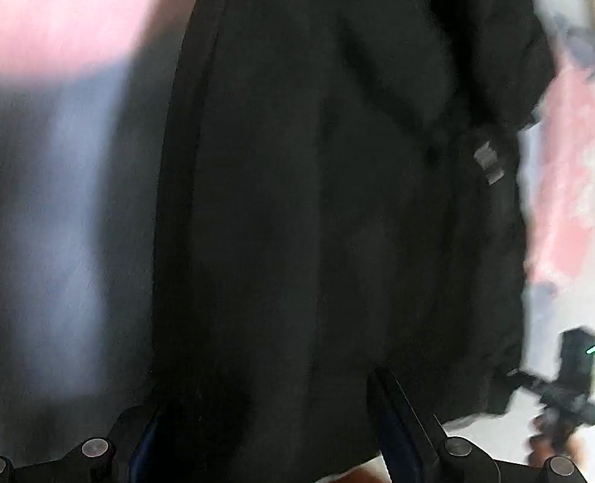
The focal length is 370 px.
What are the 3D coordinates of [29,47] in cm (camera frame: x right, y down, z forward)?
(-7.1, -5.5, 7.1)

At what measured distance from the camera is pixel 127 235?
101 mm

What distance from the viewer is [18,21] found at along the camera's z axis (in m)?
0.066

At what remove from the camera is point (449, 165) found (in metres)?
0.270

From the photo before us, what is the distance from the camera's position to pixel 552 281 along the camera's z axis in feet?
2.628

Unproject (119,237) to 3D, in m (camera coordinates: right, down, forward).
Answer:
(-0.051, -0.002, 0.099)

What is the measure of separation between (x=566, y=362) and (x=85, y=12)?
567 millimetres

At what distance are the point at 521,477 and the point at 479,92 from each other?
1.065 feet

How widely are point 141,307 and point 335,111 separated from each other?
0.402 ft

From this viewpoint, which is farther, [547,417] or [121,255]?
[547,417]

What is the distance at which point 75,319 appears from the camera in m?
0.091

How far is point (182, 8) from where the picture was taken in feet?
0.335

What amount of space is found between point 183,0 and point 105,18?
0.094 ft

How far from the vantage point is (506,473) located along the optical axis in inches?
2.44

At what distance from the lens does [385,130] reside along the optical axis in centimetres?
20.2

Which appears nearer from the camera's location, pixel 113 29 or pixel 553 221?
pixel 113 29

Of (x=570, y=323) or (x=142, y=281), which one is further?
(x=570, y=323)

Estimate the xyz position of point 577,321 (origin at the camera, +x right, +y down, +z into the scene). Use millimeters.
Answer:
(819, 209, 838)

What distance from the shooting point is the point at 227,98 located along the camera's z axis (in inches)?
3.89

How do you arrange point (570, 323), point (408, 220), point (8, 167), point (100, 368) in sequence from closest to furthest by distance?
point (8, 167)
point (100, 368)
point (408, 220)
point (570, 323)

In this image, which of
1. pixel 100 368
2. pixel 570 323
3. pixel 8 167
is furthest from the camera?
pixel 570 323

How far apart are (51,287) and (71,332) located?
0.048ft

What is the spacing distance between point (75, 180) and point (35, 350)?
0.049 meters
